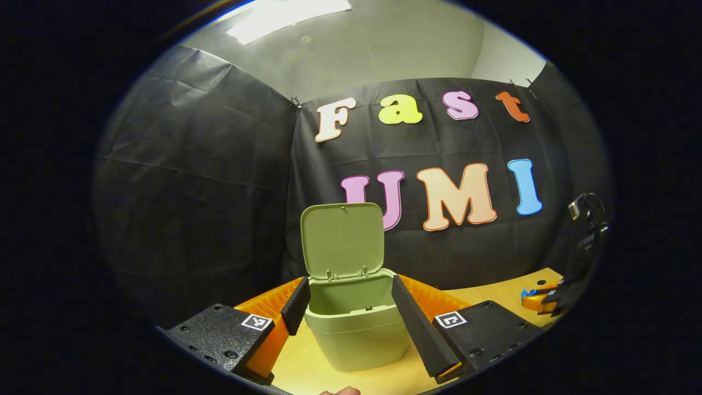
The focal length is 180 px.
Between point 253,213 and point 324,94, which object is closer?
point 253,213

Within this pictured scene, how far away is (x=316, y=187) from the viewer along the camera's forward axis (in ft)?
3.021

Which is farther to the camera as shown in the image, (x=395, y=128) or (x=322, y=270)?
(x=395, y=128)

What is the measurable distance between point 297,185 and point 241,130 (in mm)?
481

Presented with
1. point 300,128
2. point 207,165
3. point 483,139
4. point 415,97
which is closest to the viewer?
point 207,165

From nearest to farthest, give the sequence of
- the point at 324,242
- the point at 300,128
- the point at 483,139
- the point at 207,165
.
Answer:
the point at 324,242 < the point at 207,165 < the point at 483,139 < the point at 300,128

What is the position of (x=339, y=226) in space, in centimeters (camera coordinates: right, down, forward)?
(-2.6, 7.1, 38.6)

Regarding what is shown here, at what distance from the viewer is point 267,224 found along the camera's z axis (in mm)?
775

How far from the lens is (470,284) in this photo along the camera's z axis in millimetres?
566

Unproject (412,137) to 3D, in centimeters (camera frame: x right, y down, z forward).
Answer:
(29.2, -33.4, 74.4)

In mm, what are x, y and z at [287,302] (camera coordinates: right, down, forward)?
(-45, 82, 96)

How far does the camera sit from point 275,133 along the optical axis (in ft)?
2.750

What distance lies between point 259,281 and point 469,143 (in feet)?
4.021

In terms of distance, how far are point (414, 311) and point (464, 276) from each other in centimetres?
76.1

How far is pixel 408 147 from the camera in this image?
746mm

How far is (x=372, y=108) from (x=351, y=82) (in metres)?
0.385

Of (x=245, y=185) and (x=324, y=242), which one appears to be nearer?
(x=324, y=242)

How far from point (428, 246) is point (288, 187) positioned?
818 millimetres

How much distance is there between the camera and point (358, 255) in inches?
15.63

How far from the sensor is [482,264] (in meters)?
0.551

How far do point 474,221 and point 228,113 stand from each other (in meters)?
1.159

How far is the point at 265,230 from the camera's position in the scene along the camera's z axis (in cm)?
76.1

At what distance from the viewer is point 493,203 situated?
55.8 centimetres
